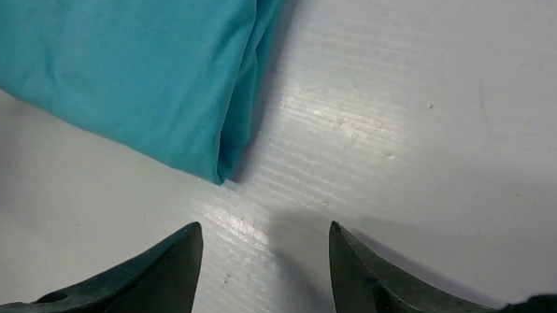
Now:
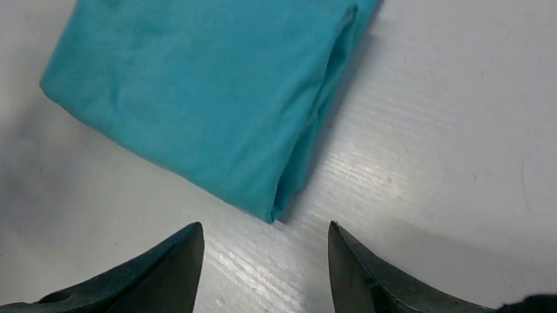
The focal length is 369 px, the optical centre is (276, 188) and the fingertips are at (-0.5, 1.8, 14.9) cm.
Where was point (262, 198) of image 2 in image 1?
[205, 158]
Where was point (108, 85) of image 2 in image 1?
[42, 56]
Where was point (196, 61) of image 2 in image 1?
[122, 15]
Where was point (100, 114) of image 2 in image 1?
[38, 89]
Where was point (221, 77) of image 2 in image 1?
[148, 30]
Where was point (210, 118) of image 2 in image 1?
[144, 77]
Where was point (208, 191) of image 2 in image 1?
[153, 157]
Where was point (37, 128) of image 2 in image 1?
out of view
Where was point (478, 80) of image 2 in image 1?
out of view
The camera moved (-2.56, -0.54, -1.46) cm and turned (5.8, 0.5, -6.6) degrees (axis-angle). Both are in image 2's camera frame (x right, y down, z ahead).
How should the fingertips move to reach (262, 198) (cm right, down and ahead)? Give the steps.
In image 1: (205, 158)
Lens distortion: small
Without the rotation = (205, 158) rotated by (-5.8, -0.5, 6.6) degrees = (204, 187)
Shift in x = 204 - 262 = -58 px
Pixels from centre = 204 - 276 = -72 px
Depth = (focal length * move right - pixels from centre * move ahead) / shift = (369 * (-2.56) - (-72) * (-1.46)) / (-58) = (-944.64 - 105.12) / (-58) = -1049.76 / (-58) = 18.1 cm
Right of the camera = (x - centre x) * depth / focal length = (262 - 276) * 18.1 / 369 = -0.7 cm
Down from the camera = (y - centre y) * depth / focal length = (198 - 188) * 18.1 / 369 = 0.5 cm
Offset = (right, down, depth) - fingertips = (-0.7, 0.5, 18.1) - (-0.5, 1.8, 14.9) = (-0.2, -1.3, 3.2) cm
Between the fingers? no
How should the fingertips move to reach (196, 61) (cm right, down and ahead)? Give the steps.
In image 1: (122, 15)
Lens distortion: small
Without the rotation = (122, 15) rotated by (-5.8, -0.5, 6.6) degrees = (143, 42)
Shift in x = 143 - 196 = -53 px
Pixels from centre = 143 - 276 = -133 px
Depth = (focal length * move right - pixels from centre * move ahead) / shift = (369 * (-2.56) - (-133) * (-1.46)) / (-53) = (-944.64 - 194.18) / (-53) = -1138.82 / (-53) = 21.5 cm
Right of the camera = (x - centre x) * depth / focal length = (196 - 276) * 21.5 / 369 = -4.7 cm
Down from the camera = (y - centre y) * depth / focal length = (61 - 188) * 21.5 / 369 = -7.4 cm
Offset = (right, down, depth) - fingertips = (-4.7, -7.4, 21.5) - (-0.5, 1.8, 14.9) = (-4.2, -9.2, 6.6) cm
Between the fingers? no
